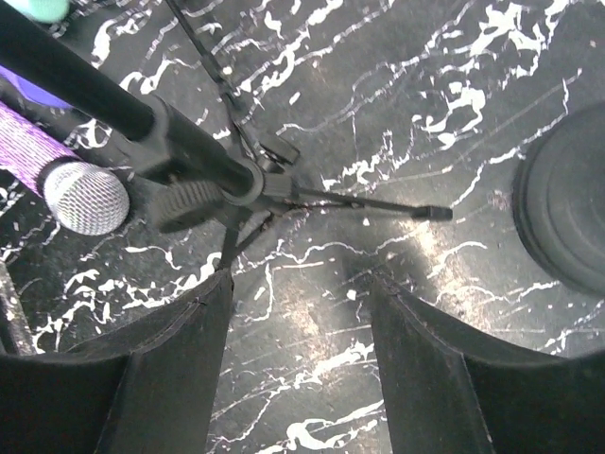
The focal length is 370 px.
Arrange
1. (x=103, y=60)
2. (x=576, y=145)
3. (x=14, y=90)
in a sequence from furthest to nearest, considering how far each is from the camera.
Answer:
1. (x=14, y=90)
2. (x=103, y=60)
3. (x=576, y=145)

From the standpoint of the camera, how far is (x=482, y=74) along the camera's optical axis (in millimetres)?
235

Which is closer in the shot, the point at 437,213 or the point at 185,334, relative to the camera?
the point at 185,334

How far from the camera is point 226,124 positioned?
0.910 ft

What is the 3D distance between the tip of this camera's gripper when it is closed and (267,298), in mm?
117

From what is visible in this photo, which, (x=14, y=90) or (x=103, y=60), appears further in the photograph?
(x=14, y=90)

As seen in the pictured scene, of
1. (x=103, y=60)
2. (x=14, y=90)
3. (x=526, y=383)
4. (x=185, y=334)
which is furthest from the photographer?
(x=14, y=90)

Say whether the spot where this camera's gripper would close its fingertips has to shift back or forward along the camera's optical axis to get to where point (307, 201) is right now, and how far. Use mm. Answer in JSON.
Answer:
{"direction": "forward", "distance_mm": 106}

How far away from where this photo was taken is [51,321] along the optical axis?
0.307 metres

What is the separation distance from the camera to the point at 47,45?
0.072 metres

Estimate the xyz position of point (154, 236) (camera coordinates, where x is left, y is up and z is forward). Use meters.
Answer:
(0.115, -0.005, 0.287)

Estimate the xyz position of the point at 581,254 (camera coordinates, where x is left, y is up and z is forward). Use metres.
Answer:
(-0.153, -0.013, 0.201)

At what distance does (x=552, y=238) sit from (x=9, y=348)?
42.9 cm

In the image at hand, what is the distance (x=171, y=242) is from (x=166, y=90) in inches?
4.76

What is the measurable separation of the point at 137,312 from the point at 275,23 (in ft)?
0.798

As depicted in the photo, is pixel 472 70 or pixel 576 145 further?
pixel 472 70

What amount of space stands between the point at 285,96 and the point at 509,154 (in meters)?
0.154

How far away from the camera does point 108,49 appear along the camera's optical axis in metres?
0.309

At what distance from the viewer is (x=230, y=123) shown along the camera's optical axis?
27.6 centimetres

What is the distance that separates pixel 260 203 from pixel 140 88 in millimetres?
190

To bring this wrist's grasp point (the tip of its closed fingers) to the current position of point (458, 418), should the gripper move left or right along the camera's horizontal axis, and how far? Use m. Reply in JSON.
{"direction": "right", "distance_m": 0.029}

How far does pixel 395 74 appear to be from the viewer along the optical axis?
24.8 centimetres

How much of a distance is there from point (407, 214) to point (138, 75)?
24.0 cm

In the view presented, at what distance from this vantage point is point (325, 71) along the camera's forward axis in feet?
0.855

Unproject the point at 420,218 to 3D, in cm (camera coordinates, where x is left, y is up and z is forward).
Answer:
(-7.5, 0.8, 23.9)

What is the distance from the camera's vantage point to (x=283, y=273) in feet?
0.851

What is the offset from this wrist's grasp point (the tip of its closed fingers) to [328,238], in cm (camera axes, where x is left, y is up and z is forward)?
(-1.9, 1.4, 10.4)
